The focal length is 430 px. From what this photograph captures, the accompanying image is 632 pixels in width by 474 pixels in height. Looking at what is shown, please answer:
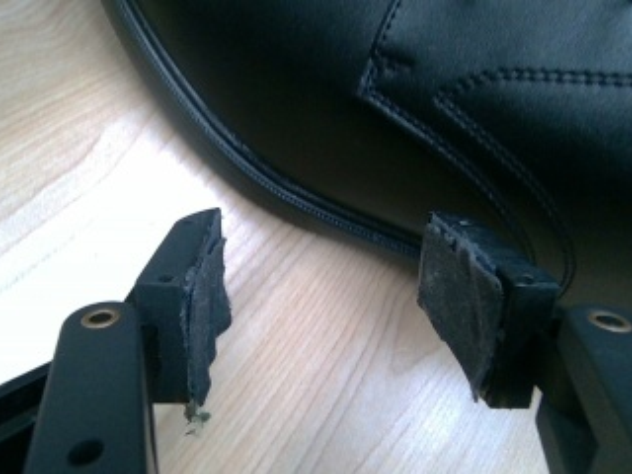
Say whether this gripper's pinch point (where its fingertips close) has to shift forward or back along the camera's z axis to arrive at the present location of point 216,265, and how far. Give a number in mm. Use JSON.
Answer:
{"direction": "back", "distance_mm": 20}

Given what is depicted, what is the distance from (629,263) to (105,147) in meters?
0.150

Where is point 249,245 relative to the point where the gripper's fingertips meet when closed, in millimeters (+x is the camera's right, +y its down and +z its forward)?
(-23, -4, 34)

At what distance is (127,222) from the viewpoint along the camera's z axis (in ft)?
0.446

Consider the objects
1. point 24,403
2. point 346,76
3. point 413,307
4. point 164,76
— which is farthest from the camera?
point 413,307

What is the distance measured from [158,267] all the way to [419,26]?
85mm

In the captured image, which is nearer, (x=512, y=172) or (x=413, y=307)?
(x=512, y=172)

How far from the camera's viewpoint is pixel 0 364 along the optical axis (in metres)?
0.112

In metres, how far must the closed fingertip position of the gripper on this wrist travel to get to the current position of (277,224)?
0.044

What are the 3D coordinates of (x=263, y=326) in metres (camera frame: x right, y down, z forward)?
(-0.017, 0.030, 0.140)

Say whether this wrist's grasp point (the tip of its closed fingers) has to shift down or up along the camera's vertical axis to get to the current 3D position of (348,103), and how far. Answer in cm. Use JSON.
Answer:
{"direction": "up", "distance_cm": 4.4}

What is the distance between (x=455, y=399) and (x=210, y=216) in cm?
11.2

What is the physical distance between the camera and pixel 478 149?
111 millimetres

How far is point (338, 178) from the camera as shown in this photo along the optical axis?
13.5cm

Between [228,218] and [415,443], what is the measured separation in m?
0.099

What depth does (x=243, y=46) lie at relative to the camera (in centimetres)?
12.2

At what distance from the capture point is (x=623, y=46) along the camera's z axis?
99 millimetres

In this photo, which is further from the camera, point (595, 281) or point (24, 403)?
point (595, 281)

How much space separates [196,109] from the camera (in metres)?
0.141

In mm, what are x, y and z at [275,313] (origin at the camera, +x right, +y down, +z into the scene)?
(-14, 25, 143)

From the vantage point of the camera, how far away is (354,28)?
0.365ft

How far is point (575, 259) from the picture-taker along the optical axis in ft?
0.330

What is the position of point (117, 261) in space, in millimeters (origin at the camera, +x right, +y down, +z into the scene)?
(-63, 8, 131)

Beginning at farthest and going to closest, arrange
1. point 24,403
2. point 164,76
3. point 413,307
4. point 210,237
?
point 413,307 > point 164,76 > point 210,237 > point 24,403

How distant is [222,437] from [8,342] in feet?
0.220

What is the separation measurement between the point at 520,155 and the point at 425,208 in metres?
0.026

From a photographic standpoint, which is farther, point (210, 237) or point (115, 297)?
point (115, 297)
